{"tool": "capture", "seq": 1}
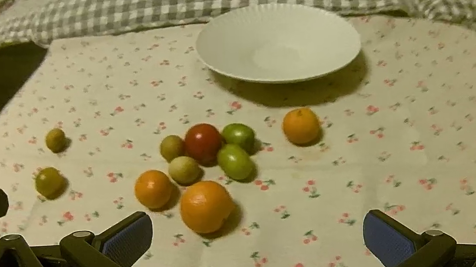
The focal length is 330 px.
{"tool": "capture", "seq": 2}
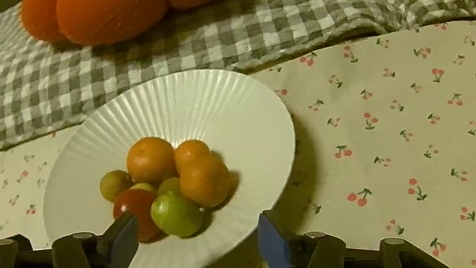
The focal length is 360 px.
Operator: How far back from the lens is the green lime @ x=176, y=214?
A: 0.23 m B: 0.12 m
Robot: A: 0.23 m
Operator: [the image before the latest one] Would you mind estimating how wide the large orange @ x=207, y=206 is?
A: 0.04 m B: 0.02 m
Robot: A: 0.04 m
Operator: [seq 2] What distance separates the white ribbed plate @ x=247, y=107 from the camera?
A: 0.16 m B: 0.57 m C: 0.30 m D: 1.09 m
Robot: C: 0.30 m
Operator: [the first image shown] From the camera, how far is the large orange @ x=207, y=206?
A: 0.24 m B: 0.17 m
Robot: A: 0.24 m
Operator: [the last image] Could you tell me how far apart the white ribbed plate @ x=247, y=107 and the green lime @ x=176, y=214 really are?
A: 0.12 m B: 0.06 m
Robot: A: 0.12 m
